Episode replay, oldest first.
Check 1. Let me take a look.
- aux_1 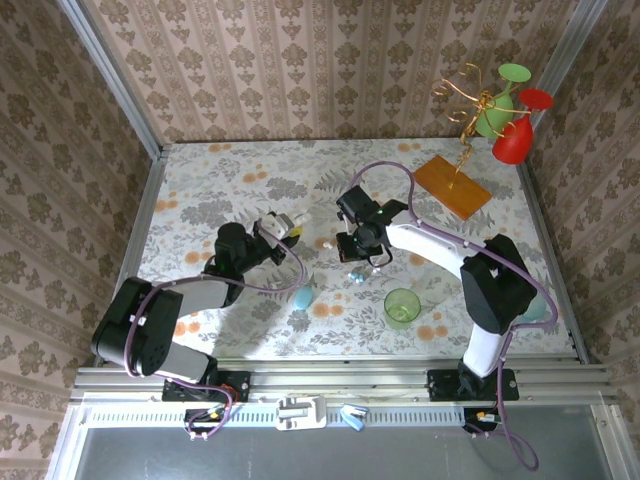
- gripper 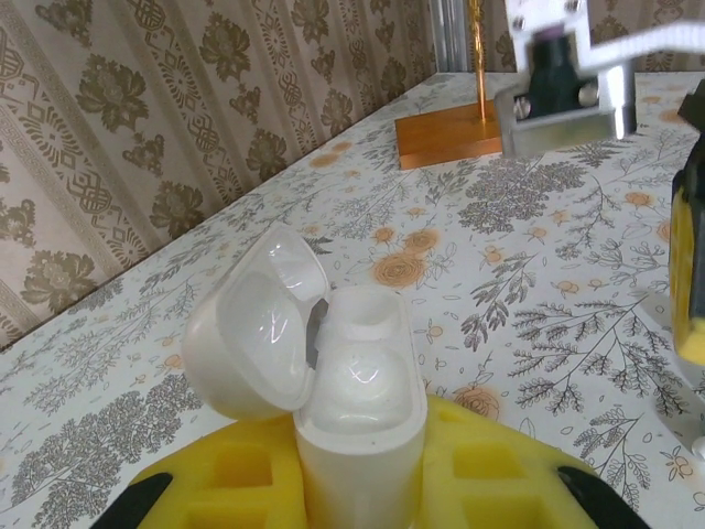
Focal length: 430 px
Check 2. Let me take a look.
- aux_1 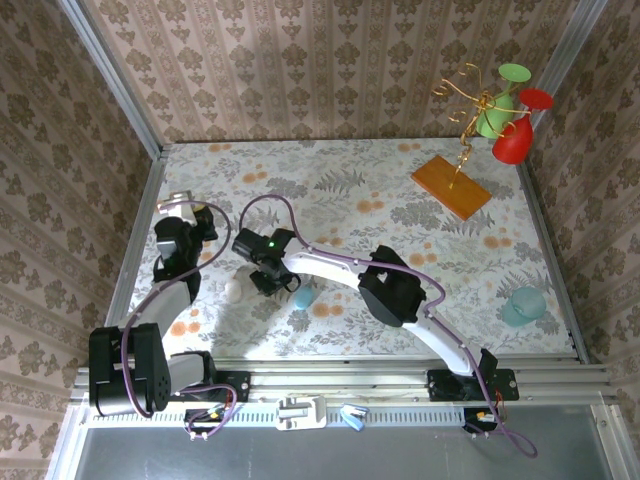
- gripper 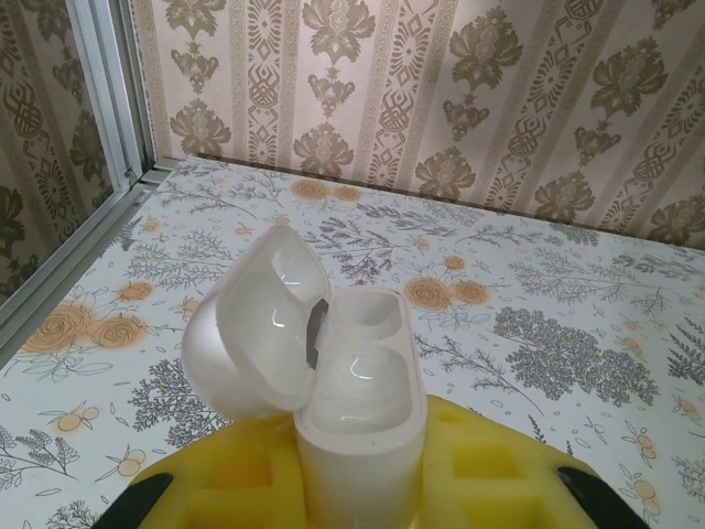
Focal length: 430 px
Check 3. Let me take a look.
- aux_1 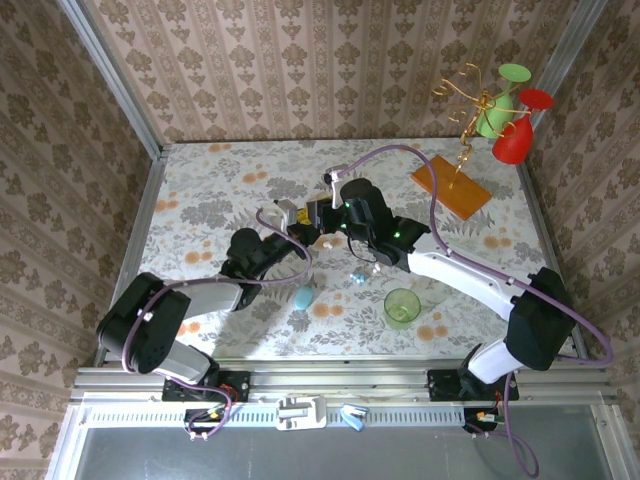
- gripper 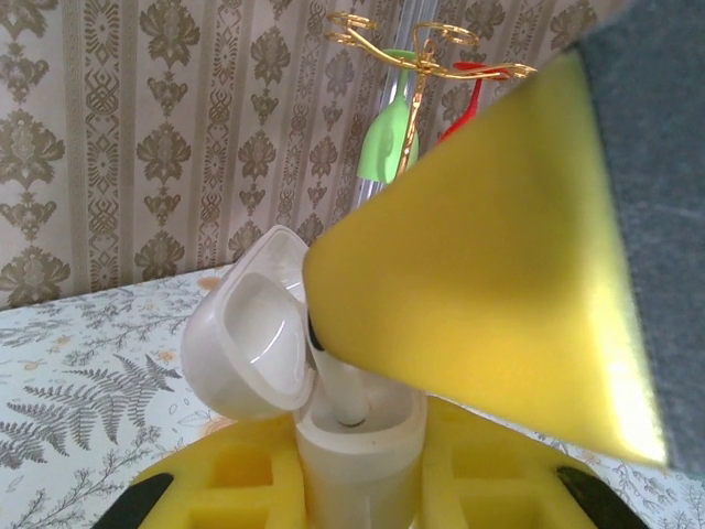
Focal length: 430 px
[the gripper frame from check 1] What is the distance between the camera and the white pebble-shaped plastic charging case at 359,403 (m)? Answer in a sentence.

The camera is 0.065 m from the white pebble-shaped plastic charging case at 359,403.

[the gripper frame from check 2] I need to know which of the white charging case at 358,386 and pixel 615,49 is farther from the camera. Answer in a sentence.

It's pixel 615,49.

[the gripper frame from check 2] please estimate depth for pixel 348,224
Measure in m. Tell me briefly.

Estimated at 0.435 m.

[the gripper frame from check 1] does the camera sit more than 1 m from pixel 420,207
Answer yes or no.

No

